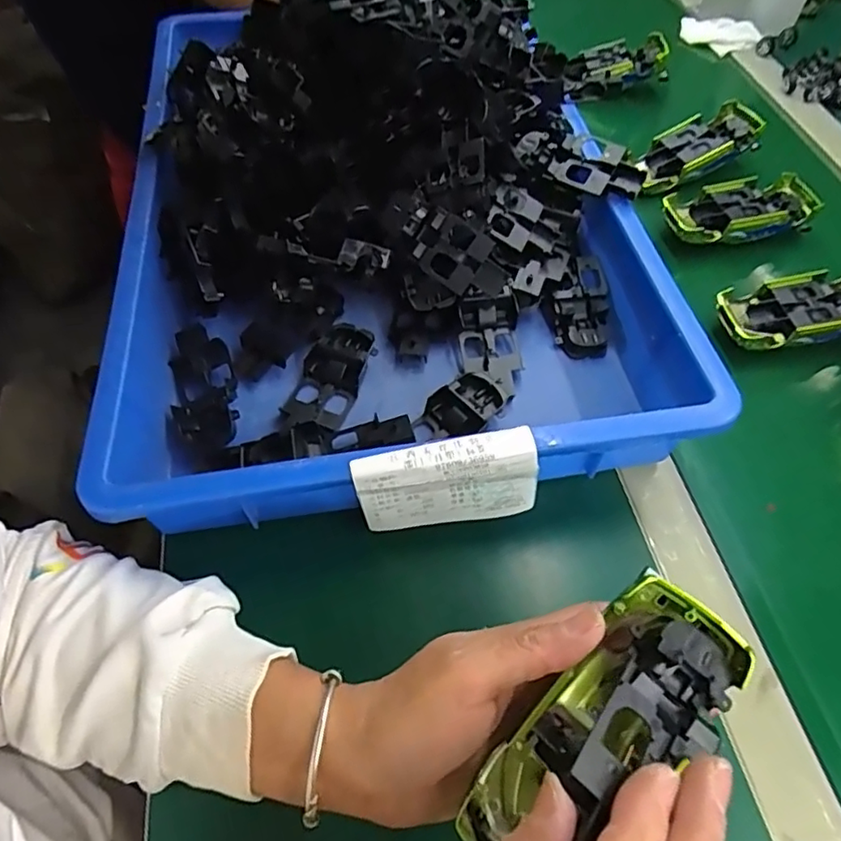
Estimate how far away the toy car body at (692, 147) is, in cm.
57.8
